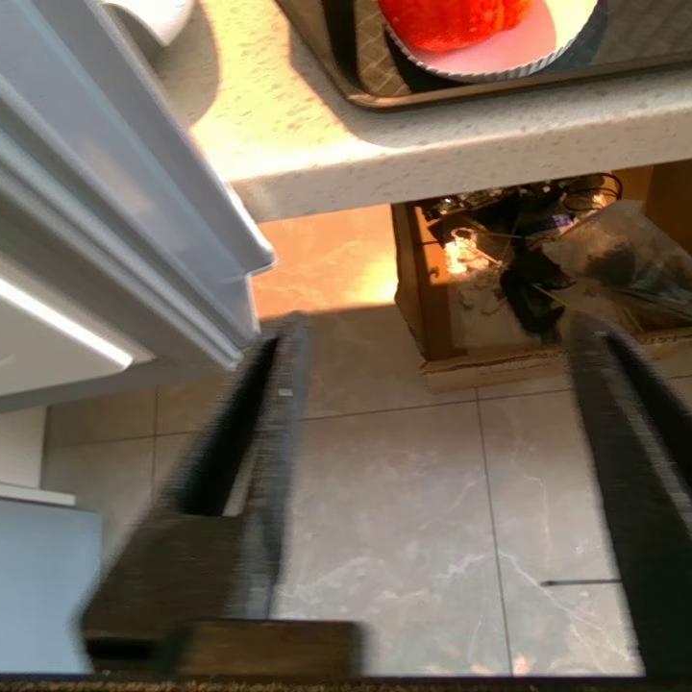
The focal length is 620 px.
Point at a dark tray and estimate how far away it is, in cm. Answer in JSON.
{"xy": [344, 39], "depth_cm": 30.0}
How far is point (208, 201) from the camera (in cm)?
28.8
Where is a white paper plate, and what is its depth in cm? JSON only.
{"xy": [520, 51], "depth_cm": 27.6}
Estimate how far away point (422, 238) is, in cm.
117.0
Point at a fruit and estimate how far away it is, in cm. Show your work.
Position in the image: (447, 30)
Edge pixels: (390, 25), (516, 25)
Span in the image = 516 - 390 = 126 px
True span ≈ 5.6 cm
Distance from the camera = focal length × true span / span in the image = 620 × 5.6 / 126 = 27.6 cm
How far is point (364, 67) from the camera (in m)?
0.298
